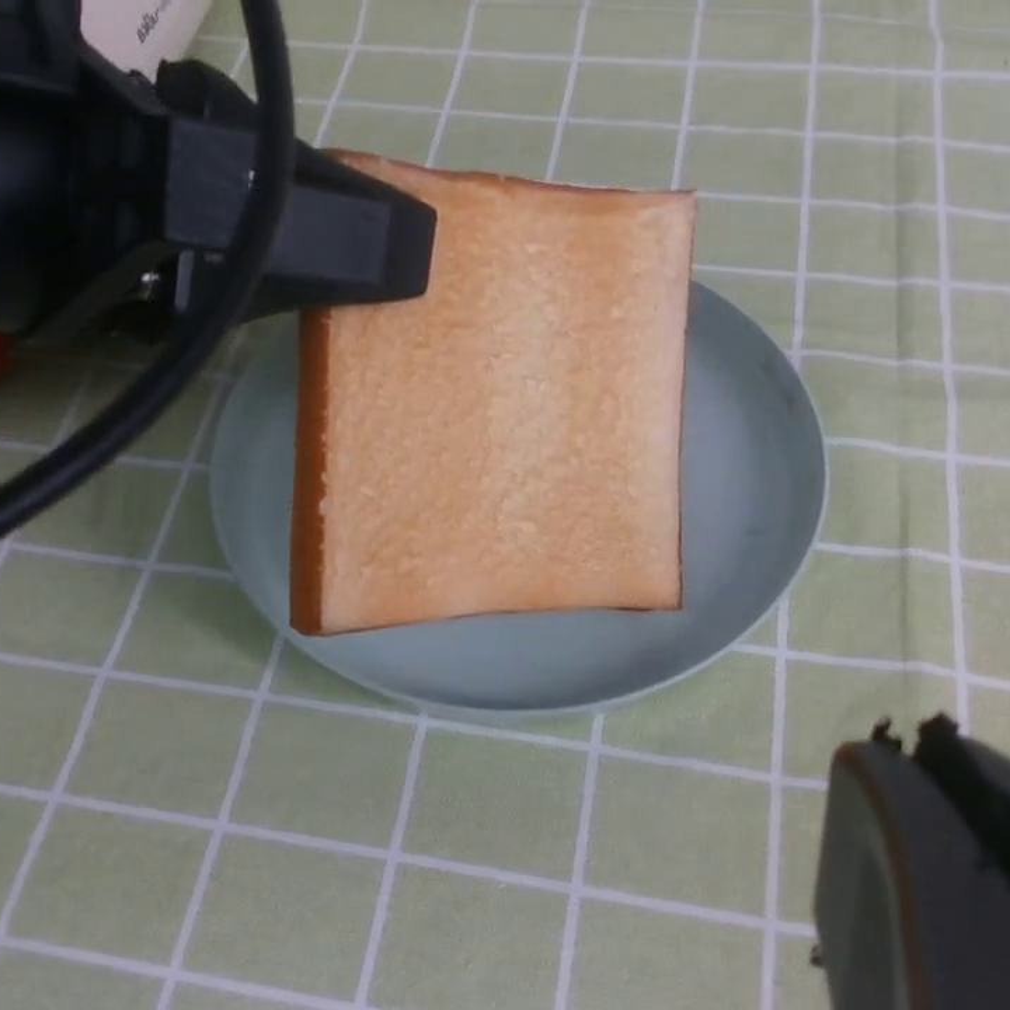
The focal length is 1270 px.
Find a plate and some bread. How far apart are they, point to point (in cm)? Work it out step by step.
Plate: at (498, 668), depth ≈ 36.4 cm
Bread: at (491, 390), depth ≈ 28.8 cm
Gap across the image ≈ 7.2 cm
Depth gap = 36.4 − 28.8 = 7.6 cm
Total distance = √(gap across the image² + depth gap²) = √(7.2² + 7.6²) = 10.5 cm
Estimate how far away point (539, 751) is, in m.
0.351
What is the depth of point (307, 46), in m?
0.563
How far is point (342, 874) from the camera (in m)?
0.335
